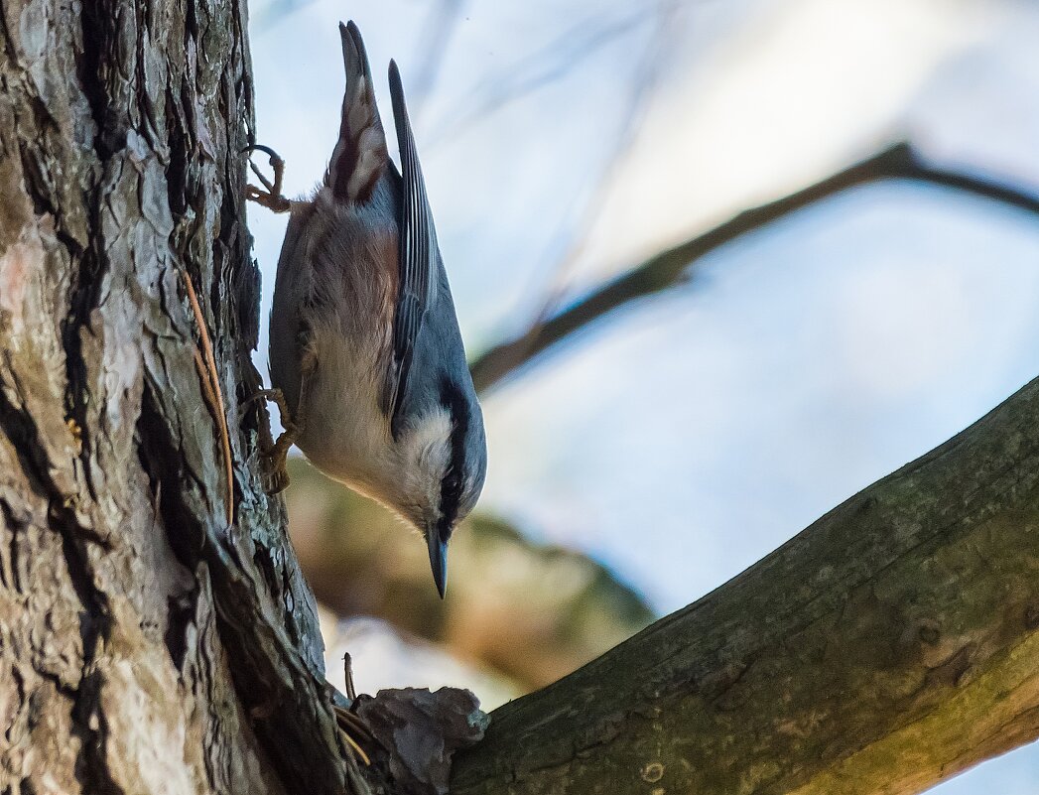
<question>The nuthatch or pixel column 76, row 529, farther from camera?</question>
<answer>I think the nuthatch.</answer>
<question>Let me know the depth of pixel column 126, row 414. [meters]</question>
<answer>That's 0.226 m.</answer>
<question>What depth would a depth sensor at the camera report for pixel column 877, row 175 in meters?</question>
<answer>Roughly 0.436 m from the viewpoint.</answer>
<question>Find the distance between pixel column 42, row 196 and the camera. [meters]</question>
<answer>0.225 m, roughly.</answer>
